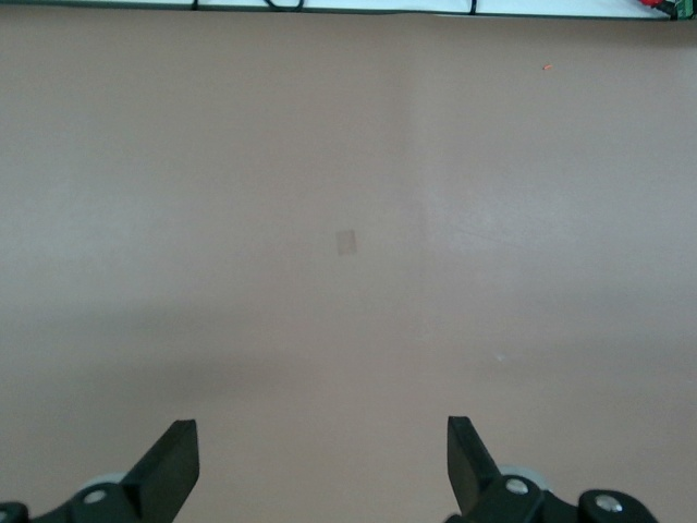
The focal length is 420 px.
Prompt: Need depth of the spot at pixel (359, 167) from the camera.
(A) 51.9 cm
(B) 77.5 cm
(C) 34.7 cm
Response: (A) 51.9 cm

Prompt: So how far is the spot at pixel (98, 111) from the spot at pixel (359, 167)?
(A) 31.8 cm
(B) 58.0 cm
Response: (A) 31.8 cm

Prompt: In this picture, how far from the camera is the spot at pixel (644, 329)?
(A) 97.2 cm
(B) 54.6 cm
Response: (B) 54.6 cm

